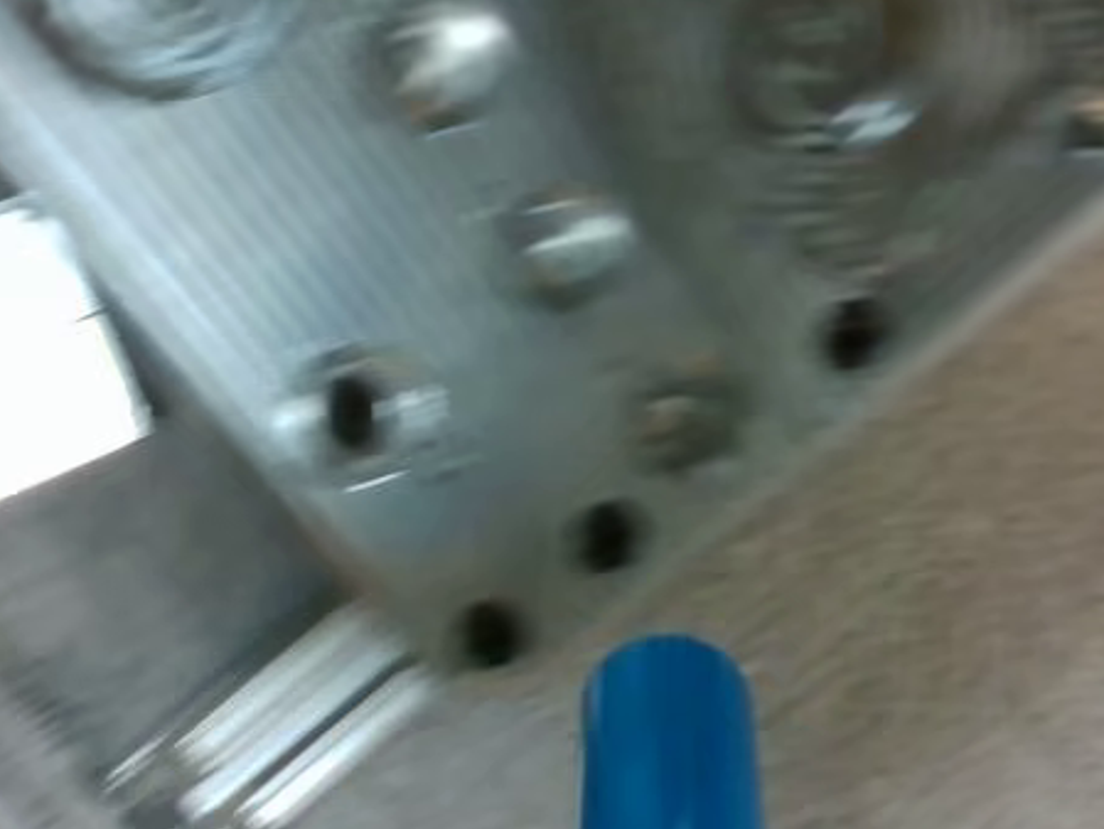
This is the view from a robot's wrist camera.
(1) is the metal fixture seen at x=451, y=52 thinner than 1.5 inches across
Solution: yes
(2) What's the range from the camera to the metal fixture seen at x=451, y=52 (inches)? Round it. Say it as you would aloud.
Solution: eight inches
